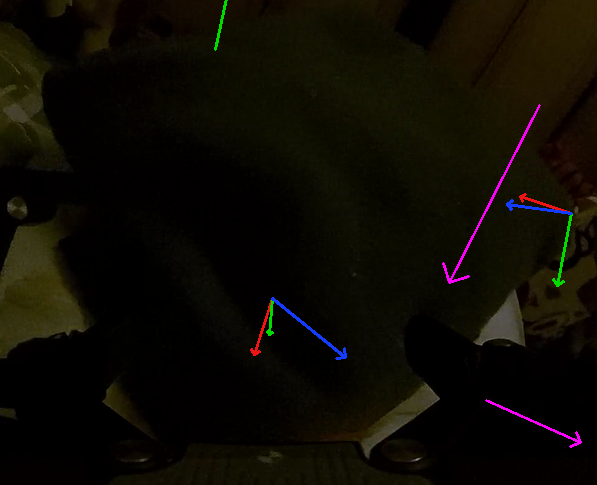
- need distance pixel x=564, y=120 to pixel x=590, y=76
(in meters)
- Measured point to point, pixel x=564, y=120 and pixel x=590, y=76 are 0.23 meters apart.
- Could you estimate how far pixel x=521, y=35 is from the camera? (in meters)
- Looking through the camera, pixel x=521, y=35 is about 1.46 meters away.
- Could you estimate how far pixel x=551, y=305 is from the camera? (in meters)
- The distance between the lens and pixel x=551, y=305 is 0.42 meters.
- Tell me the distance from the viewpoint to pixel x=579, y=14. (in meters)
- Relative to the camera, pixel x=579, y=14 sits at a depth of 1.37 meters.
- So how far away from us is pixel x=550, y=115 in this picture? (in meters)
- Pixel x=550, y=115 has a depth from the camera of 1.68 meters.
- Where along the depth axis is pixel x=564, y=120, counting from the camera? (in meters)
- Pixel x=564, y=120 appears at a camera distance of 1.71 meters.
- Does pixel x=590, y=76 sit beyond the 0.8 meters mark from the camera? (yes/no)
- yes
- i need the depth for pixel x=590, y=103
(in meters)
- The z-distance from the camera to pixel x=590, y=103 is 1.64 meters.
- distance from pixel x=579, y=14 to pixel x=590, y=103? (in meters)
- The actual distance between pixel x=579, y=14 and pixel x=590, y=103 is close to 0.42 meters.
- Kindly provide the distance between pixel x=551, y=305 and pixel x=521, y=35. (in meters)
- The actual distance between pixel x=551, y=305 and pixel x=521, y=35 is close to 1.45 meters.
